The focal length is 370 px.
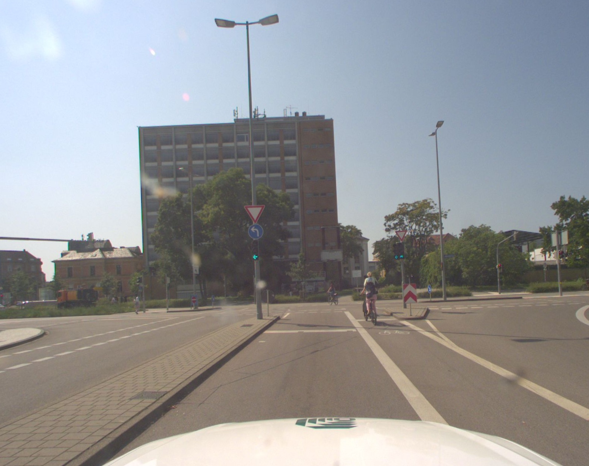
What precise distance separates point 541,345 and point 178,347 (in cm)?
858

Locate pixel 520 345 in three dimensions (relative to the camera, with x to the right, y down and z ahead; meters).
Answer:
(5.08, 2.48, 7.65)

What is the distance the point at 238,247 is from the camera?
52.7 m

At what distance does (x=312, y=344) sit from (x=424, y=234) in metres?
65.3

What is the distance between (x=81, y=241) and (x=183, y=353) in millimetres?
24668

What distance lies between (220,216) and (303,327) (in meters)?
41.9

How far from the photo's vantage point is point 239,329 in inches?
450

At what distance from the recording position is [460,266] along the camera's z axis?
1756 inches

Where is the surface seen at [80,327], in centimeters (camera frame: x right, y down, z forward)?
(-1069, 475, 1884)

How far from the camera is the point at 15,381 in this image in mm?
6609

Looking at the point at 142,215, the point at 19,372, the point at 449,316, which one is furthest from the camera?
the point at 142,215

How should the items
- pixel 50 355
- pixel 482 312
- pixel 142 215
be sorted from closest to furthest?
pixel 50 355 < pixel 482 312 < pixel 142 215

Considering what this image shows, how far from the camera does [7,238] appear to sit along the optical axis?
77.2ft

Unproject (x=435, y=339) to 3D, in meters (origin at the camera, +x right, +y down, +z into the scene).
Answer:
(3.65, 2.68, 8.92)

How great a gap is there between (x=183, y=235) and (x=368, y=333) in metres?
47.2

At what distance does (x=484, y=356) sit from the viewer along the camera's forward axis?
676 cm

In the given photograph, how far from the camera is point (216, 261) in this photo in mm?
51898

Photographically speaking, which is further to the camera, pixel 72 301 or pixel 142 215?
pixel 142 215

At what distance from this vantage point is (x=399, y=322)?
12836mm

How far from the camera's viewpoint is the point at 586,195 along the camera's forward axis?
4356 centimetres

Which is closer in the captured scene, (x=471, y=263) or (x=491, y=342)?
(x=491, y=342)

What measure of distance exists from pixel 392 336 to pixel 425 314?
5.54 metres

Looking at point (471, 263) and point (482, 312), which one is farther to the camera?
point (471, 263)
